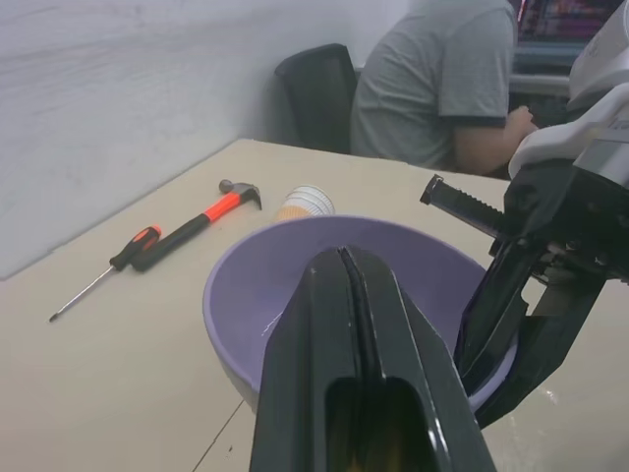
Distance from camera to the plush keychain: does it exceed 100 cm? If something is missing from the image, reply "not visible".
not visible

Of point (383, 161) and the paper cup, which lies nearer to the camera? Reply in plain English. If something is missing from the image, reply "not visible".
Of point (383, 161) and the paper cup, the camera is closer to the paper cup.

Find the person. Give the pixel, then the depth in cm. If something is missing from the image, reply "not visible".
(442, 83), 80.4 cm

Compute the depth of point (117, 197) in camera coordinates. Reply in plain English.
In camera coordinates, point (117, 197) has a depth of 58.3 cm.

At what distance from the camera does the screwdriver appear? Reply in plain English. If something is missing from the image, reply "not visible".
Seen from the camera, the screwdriver lies at a depth of 49.5 cm.

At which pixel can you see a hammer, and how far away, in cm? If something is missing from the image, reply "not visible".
(198, 223), 55.9 cm

